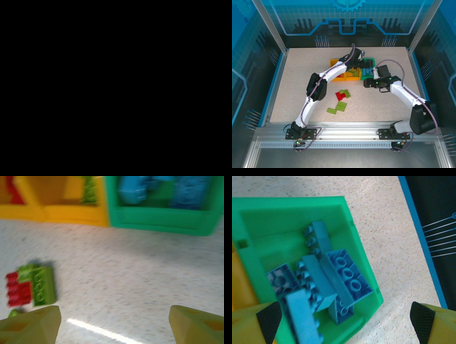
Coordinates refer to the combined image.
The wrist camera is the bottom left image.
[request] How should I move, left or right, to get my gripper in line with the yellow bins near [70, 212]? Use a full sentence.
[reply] Relative to the gripper, the yellow bins near [70, 212] is on the left.
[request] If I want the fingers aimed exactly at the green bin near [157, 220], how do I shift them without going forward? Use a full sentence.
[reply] For the TCP to aim directly at the green bin near [157, 220], the required in-plane correction is 51 mm right and 45 mm up.
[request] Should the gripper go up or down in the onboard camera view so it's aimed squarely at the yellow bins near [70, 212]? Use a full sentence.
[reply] To point right at the yellow bins near [70, 212], the image-frame shift for the gripper is up.
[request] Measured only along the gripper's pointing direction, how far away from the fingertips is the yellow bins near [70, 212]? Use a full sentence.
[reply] Only counting the approach direction, the yellow bins near [70, 212] is forward of the fingertip plane by 139 mm.
